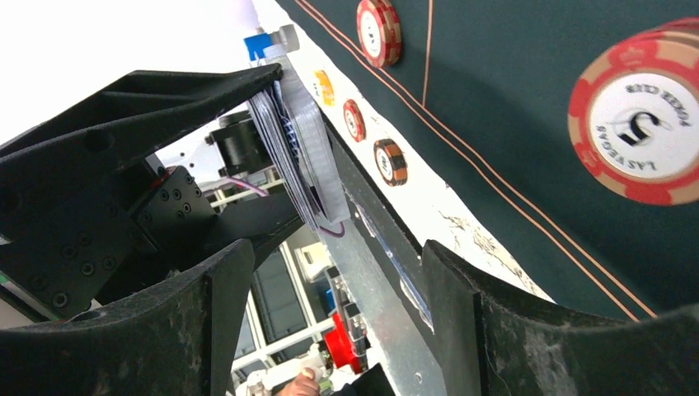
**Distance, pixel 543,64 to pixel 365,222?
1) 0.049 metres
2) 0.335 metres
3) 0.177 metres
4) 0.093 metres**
2

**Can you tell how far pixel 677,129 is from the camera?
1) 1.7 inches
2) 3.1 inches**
2

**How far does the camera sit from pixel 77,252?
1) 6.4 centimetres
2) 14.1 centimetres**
2

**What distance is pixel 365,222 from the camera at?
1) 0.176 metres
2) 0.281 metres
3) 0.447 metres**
3

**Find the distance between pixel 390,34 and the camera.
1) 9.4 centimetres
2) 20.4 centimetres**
2

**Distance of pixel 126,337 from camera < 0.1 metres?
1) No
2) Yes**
2

